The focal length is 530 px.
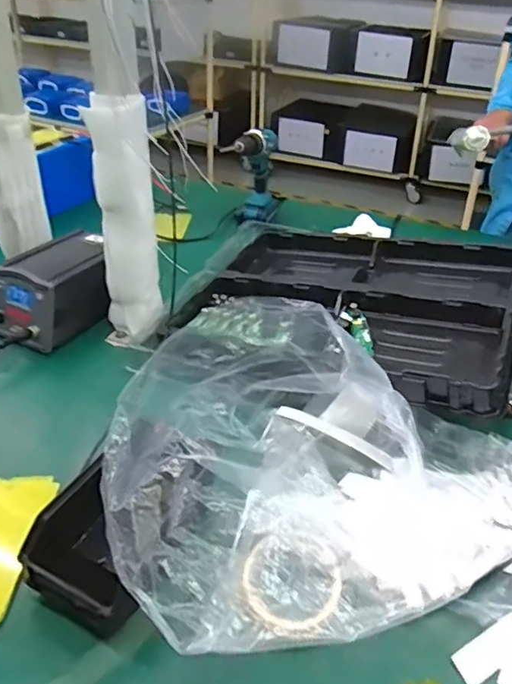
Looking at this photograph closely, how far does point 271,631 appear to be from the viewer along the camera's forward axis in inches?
18.15

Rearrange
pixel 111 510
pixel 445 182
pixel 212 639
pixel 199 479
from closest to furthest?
pixel 212 639 < pixel 111 510 < pixel 199 479 < pixel 445 182

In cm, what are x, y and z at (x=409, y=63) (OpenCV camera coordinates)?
(74.3, -135.1, 231.9)

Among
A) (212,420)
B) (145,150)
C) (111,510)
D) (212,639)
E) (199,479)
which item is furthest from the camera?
(145,150)

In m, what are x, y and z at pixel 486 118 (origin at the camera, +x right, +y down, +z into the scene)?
(0.638, -0.622, 1.335)

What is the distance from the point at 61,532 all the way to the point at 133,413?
0.406ft

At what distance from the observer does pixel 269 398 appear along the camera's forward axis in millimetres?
683

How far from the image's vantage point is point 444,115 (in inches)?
100.54

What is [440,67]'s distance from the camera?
2.441 m

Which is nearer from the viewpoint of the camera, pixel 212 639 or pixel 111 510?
pixel 212 639

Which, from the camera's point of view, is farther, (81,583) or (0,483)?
(0,483)

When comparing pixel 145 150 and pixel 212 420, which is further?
pixel 145 150

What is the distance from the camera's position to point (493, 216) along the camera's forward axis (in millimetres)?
1348

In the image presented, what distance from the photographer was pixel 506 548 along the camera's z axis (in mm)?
542

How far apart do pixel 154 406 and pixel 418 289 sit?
451 mm

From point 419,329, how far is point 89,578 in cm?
48.0

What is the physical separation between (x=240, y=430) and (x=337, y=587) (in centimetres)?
19.8

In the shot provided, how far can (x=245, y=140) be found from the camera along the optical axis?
3.231ft

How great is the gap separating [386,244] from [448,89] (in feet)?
6.847

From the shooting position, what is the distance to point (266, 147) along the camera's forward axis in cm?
105.9

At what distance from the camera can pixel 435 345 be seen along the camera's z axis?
27.70 inches

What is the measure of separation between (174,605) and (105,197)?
499 millimetres

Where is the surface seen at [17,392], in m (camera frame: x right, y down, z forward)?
(-0.306, 0.053, 0.750)
